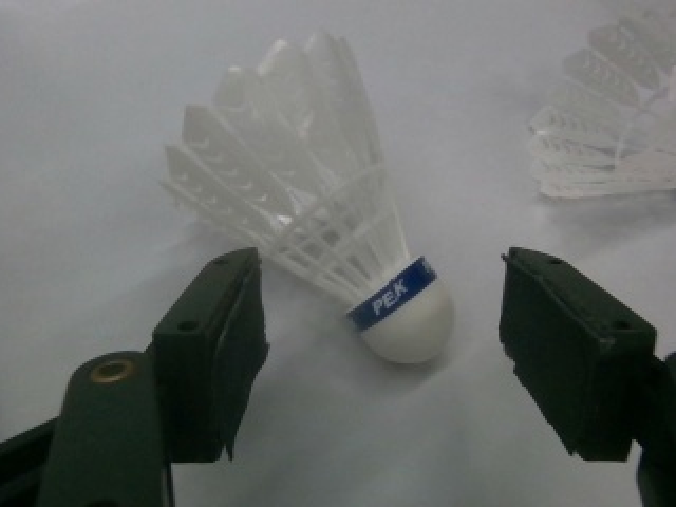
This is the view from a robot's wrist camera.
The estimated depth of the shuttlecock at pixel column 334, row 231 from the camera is 3.8in.
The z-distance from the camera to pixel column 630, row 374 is 2.7in.
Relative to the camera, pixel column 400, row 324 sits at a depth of 3.7in.
